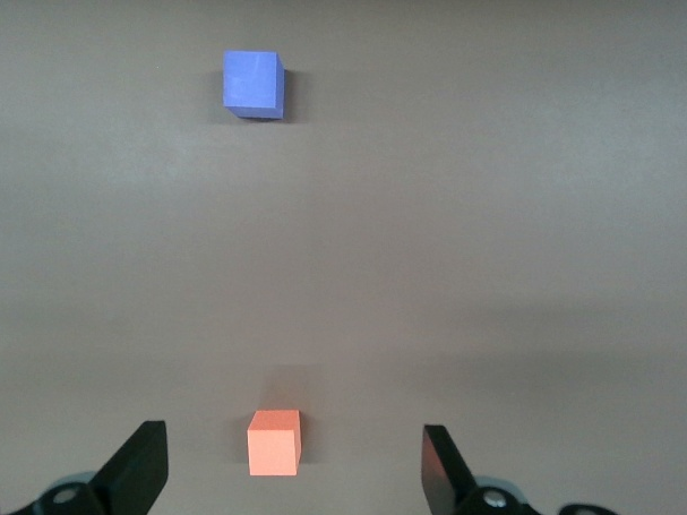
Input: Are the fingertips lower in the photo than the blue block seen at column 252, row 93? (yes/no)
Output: Yes
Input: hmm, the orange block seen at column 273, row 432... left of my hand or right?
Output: left
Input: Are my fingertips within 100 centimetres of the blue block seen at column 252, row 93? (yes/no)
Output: Yes
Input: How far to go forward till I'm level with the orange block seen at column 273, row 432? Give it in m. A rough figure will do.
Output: 0.37
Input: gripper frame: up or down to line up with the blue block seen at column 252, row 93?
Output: up
